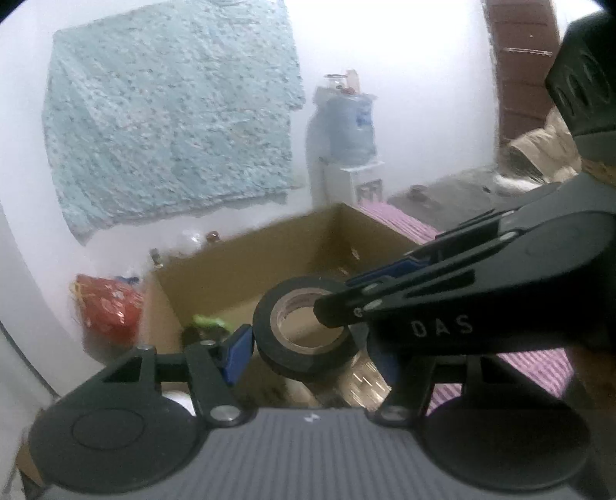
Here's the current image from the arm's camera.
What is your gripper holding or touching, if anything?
My gripper appears to be holding a dark roll of tape between its fingers.
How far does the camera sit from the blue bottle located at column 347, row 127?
Its depth is about 141cm.
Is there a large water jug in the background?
Yes, a bluish water jug stands on a white unit in the background.
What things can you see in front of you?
I can see a cardboard box, a roll of tape, a red plastic bag, a blue water jug, a checked cloth and a pale blue cloth on the wall.
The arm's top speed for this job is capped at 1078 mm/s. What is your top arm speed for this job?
My top arm speed for this job is 1078 mm/s.
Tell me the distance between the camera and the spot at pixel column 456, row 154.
216cm.
